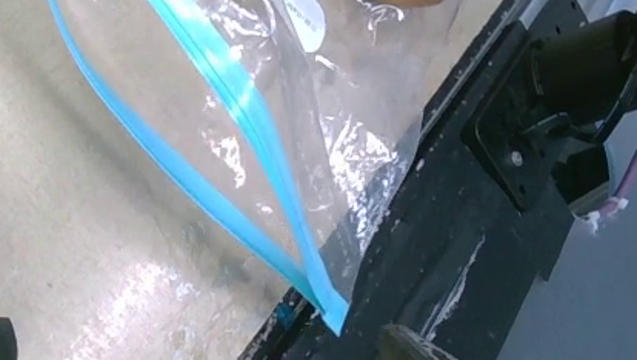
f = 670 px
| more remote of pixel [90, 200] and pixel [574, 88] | pixel [574, 88] |
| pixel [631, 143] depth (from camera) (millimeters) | 567 |
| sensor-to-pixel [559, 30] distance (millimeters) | 523 |
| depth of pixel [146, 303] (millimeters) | 255 |
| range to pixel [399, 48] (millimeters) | 404 |
